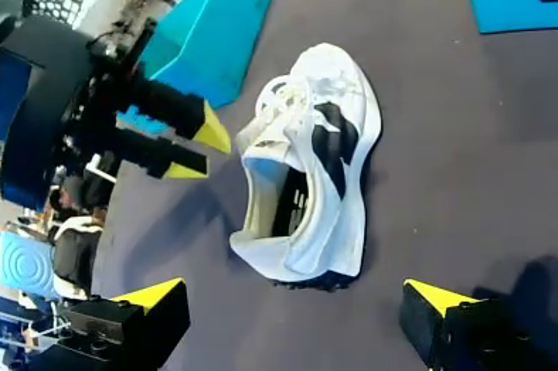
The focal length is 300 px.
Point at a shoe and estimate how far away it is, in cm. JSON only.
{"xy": [309, 139], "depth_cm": 25.5}
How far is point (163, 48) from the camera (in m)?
0.760
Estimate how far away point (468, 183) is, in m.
0.242
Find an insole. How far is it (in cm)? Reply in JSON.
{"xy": [293, 197], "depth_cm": 30.7}
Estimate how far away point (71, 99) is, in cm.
11.9
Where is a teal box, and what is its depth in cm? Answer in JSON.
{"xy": [198, 51], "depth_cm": 45.3}
